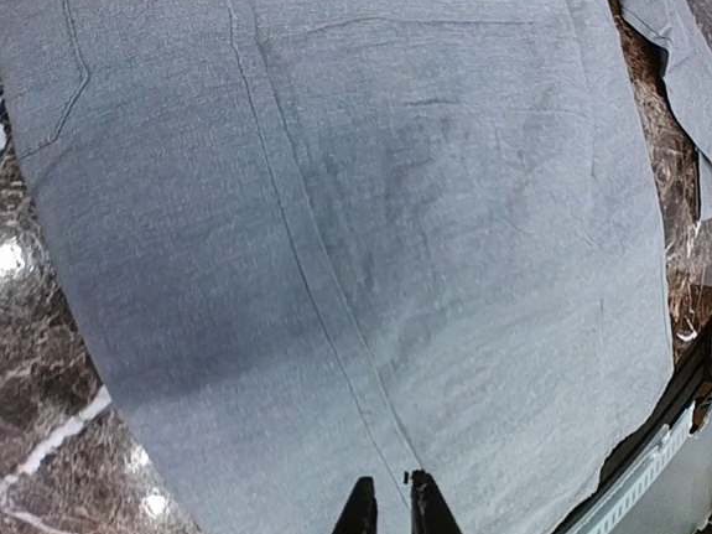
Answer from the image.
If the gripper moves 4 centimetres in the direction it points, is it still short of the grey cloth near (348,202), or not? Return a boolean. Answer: True
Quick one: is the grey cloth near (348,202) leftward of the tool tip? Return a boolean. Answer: True
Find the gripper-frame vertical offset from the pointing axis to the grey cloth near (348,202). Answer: 4.7 centimetres up
